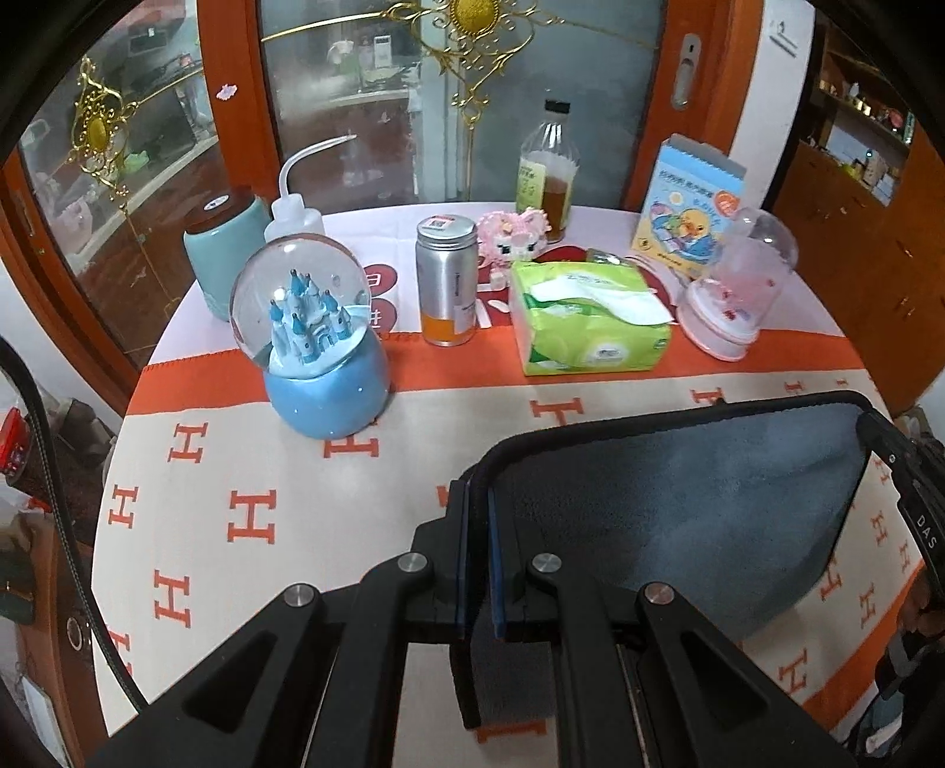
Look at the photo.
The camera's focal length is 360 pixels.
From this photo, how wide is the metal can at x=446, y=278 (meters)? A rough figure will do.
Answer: 0.05
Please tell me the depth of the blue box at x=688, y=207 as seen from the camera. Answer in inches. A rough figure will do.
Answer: 14
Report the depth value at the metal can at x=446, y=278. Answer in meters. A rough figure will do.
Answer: 0.28
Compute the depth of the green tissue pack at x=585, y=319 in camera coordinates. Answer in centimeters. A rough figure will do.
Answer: 28
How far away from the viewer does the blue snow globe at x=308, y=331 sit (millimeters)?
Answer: 218
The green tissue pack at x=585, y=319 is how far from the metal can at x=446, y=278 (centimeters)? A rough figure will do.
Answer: 12
